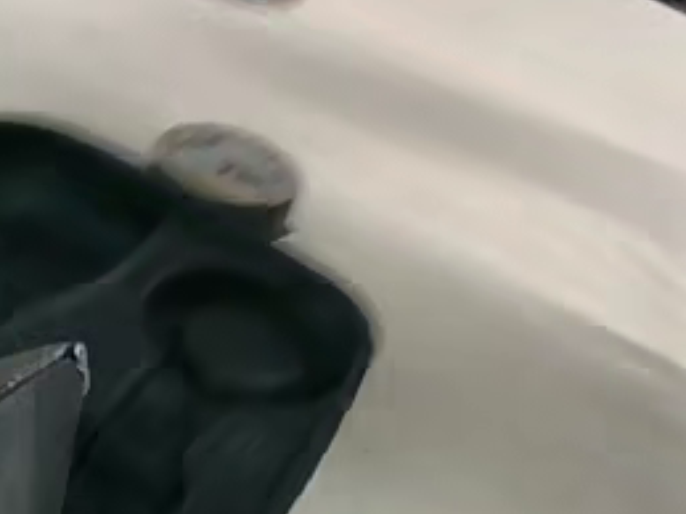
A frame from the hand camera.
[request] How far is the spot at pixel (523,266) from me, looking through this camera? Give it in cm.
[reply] 37.8 cm
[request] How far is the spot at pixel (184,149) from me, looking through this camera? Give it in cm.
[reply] 34.5 cm
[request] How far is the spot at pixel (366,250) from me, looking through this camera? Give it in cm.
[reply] 34.5 cm
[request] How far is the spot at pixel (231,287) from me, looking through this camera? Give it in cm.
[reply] 29.6 cm
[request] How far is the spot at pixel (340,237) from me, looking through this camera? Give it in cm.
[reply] 34.5 cm
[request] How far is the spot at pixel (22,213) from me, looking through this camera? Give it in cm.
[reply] 29.3 cm
